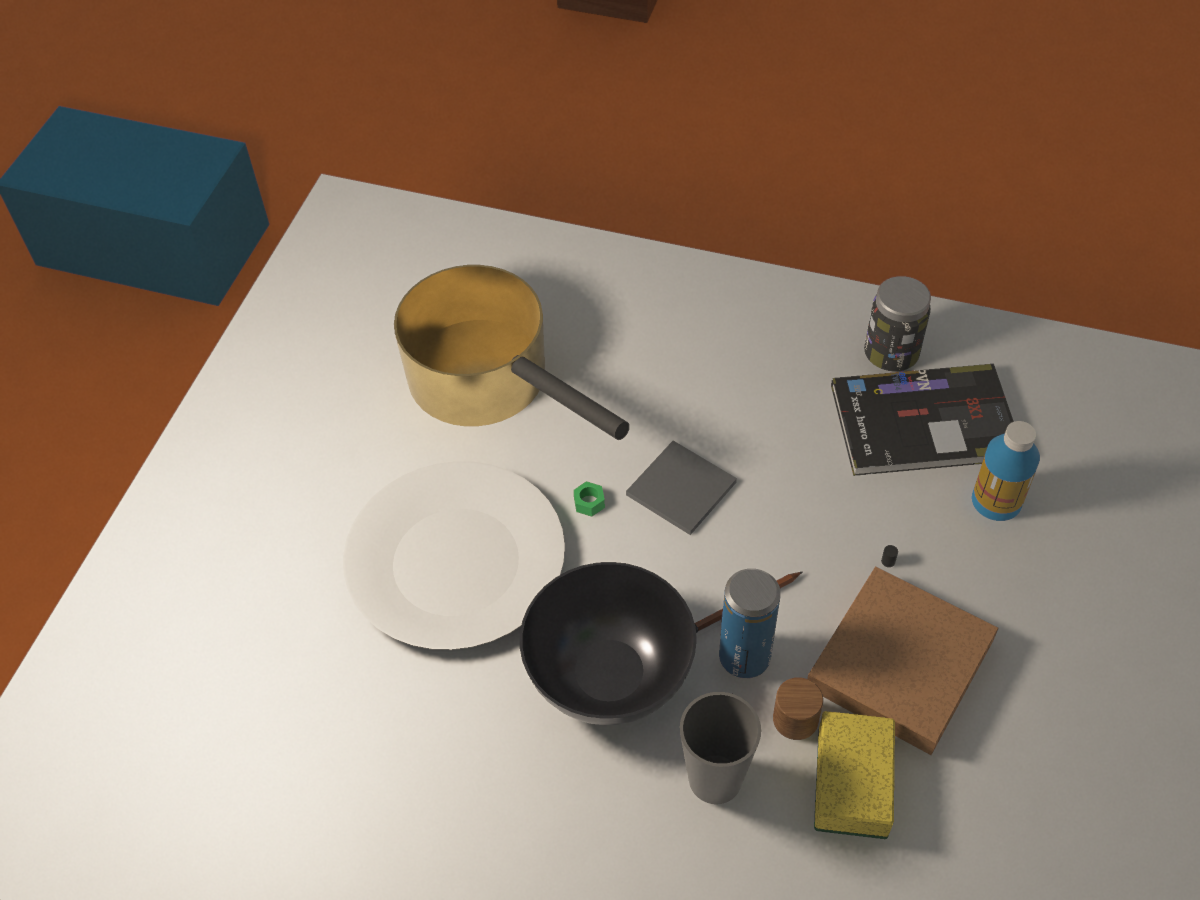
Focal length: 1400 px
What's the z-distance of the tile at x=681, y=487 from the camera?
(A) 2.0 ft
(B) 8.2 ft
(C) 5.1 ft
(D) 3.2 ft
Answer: C
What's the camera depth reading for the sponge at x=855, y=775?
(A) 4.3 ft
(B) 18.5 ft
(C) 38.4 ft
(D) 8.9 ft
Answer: A
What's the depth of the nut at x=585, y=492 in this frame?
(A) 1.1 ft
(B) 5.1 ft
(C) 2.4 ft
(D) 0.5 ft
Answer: B
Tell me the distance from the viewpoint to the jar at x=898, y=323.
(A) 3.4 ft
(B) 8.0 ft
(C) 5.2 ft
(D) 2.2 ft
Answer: C
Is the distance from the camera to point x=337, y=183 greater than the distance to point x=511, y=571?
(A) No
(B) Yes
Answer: B
